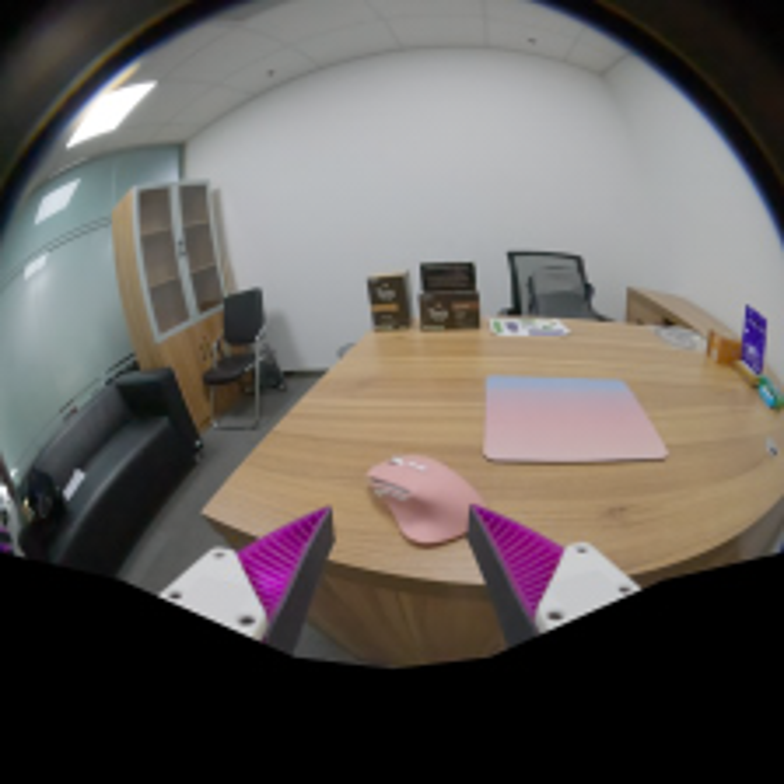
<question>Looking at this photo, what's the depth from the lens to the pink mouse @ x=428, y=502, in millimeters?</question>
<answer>About 253 millimeters from the camera.</answer>
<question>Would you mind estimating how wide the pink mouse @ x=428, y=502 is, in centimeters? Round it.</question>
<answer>Approximately 7 centimeters.</answer>
